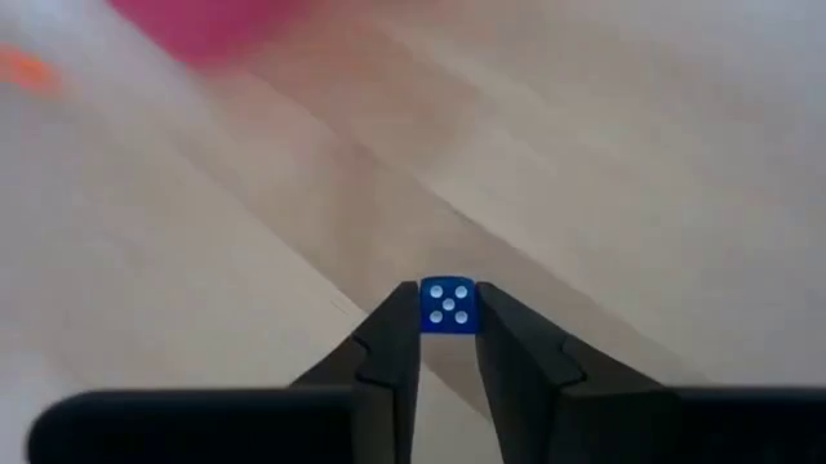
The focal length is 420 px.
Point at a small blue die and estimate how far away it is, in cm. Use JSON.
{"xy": [448, 291], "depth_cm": 9.5}
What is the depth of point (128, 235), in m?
0.172
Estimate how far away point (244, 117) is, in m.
0.182
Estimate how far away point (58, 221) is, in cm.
18.2
